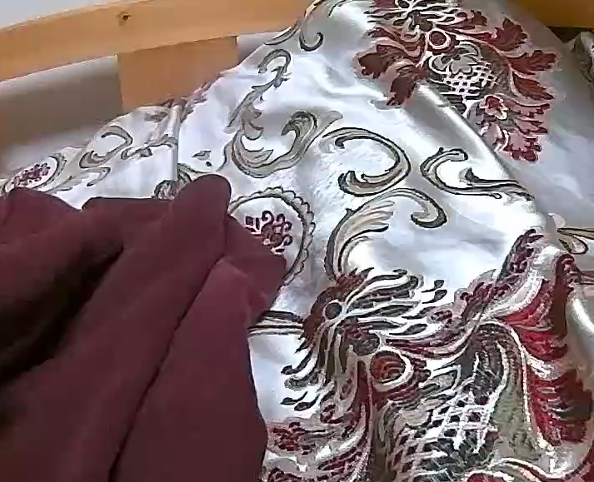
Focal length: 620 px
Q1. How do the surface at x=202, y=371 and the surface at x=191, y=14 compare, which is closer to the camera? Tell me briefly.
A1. The surface at x=202, y=371 is nearer the lens.

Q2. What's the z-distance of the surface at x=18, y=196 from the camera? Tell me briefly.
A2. Around 34.9 centimeters.

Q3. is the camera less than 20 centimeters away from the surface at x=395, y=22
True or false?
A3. false

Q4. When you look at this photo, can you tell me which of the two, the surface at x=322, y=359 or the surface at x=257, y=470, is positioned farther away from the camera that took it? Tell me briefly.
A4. That would be the surface at x=322, y=359.

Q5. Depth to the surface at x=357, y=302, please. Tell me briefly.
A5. 25.4 centimeters from the camera.

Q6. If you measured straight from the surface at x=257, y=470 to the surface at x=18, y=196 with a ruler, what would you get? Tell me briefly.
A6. My estimate is 24.5 centimeters.

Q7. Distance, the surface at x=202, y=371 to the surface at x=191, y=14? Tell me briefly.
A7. Roughly 46.1 centimeters in a straight line.

